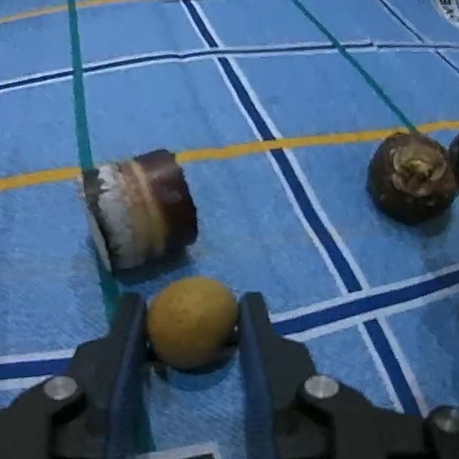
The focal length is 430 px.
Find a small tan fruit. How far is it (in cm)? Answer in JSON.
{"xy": [190, 321], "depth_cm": 10.8}
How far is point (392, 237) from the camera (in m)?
0.15
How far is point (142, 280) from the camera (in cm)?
13.9
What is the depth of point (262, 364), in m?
0.09
